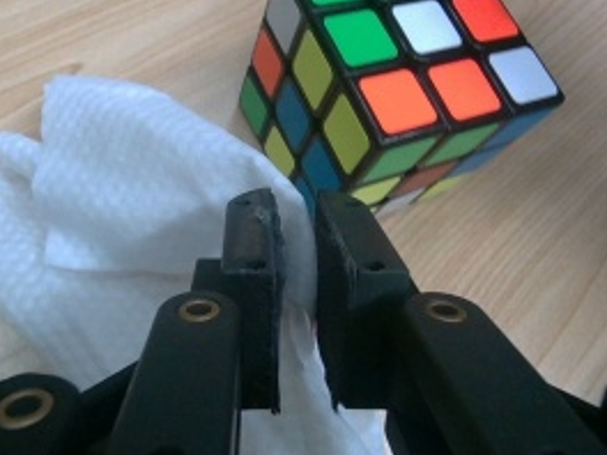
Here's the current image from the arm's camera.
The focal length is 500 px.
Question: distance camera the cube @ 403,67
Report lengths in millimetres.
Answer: It's roughly 114 mm from the lens.

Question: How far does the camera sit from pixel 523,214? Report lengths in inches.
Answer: Maybe 7.2 in.

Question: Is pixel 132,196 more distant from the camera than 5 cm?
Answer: Yes

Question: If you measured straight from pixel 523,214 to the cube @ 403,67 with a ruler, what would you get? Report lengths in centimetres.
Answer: Straight line: 9.3 cm.

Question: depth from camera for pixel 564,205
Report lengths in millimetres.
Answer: About 190 mm from the camera.

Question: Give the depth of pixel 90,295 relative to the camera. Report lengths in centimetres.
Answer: I'd say 10.9 cm.

